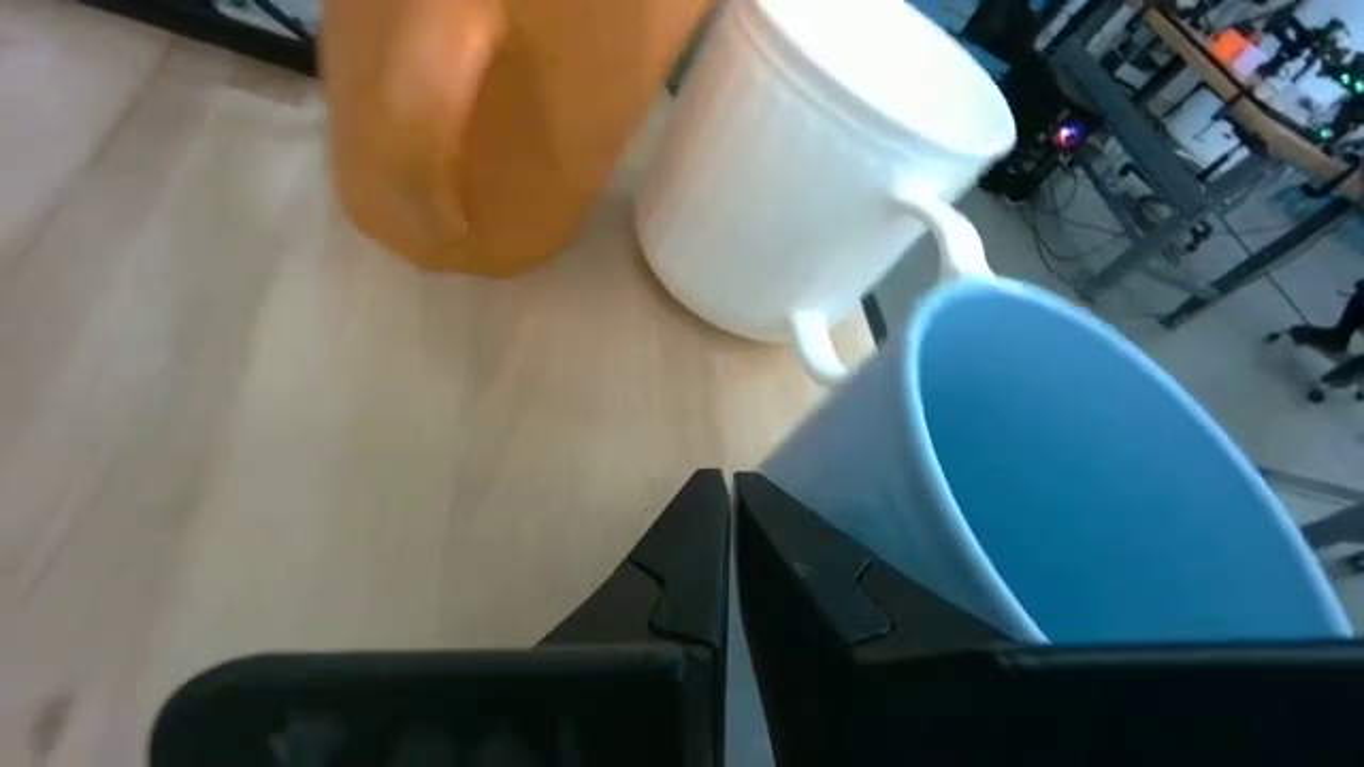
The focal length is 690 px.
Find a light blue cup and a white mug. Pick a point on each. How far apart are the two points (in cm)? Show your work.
Light blue cup: at (1011, 454), depth ≈ 14.9 cm
White mug: at (840, 126), depth ≈ 16.0 cm
Gap in the image plane ≈ 8.2 cm
Depth gap = 16.0 − 14.9 = 1.1 cm
Total distance = √(gap in the image plane² + depth gap²) = √(8.2² + 1.1²) = 8.3 cm
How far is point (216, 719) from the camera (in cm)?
3.5
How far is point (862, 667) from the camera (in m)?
0.06
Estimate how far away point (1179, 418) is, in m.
0.13
